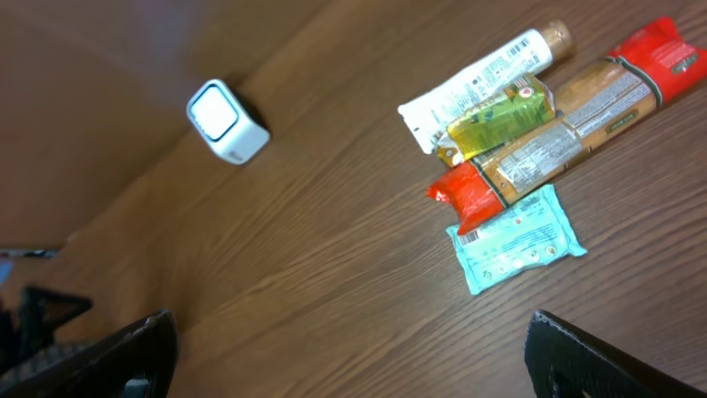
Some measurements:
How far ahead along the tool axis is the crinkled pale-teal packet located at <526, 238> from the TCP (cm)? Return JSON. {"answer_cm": 27}
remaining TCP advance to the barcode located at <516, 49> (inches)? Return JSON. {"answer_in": 15}
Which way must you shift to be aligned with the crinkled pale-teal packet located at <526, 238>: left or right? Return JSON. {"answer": "right"}
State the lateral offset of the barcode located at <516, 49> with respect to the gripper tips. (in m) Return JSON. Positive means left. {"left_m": -0.19}
